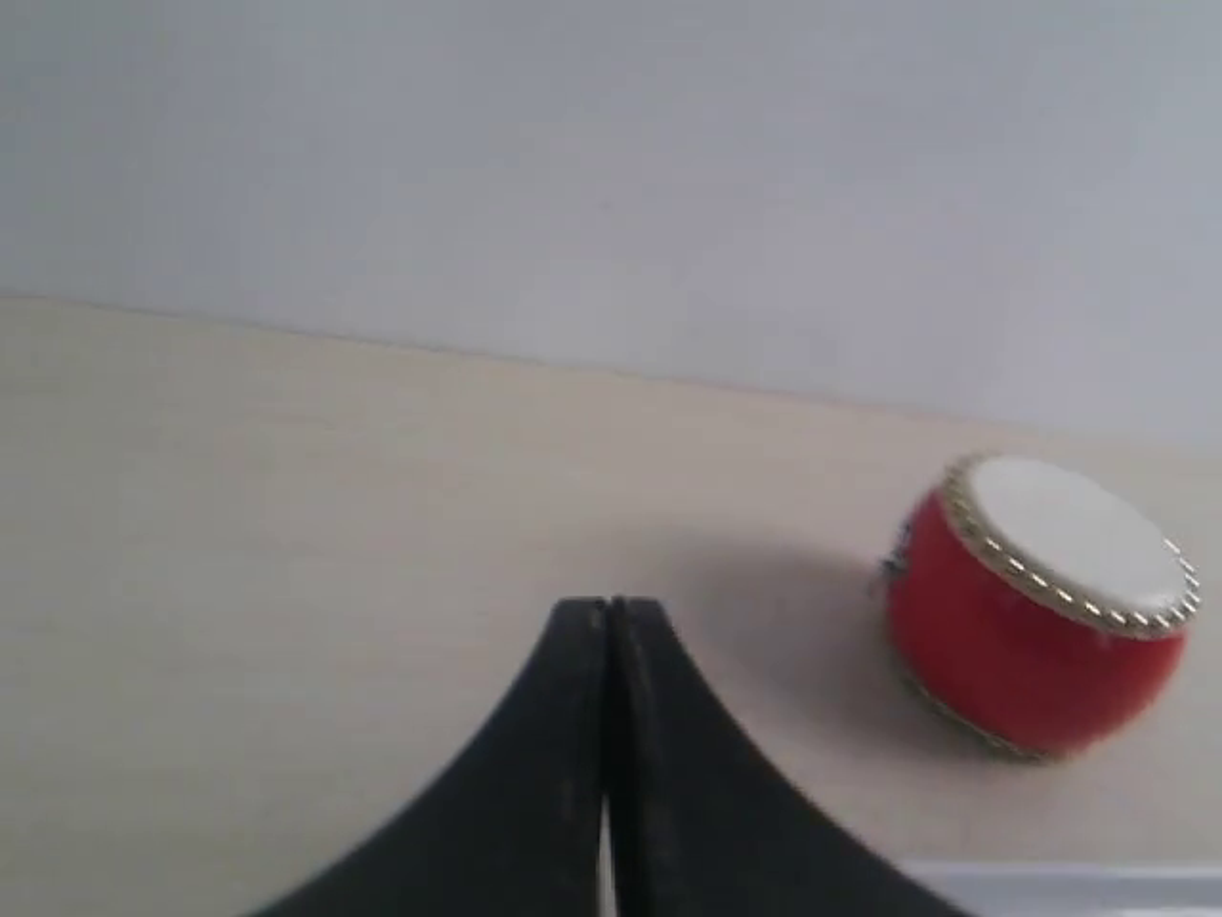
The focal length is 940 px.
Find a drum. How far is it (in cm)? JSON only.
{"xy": [1032, 619], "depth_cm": 43.0}
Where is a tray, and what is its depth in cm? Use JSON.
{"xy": [1070, 889], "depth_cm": 41.4}
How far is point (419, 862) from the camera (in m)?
0.06
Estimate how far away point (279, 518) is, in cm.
49.4
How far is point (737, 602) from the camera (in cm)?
51.9
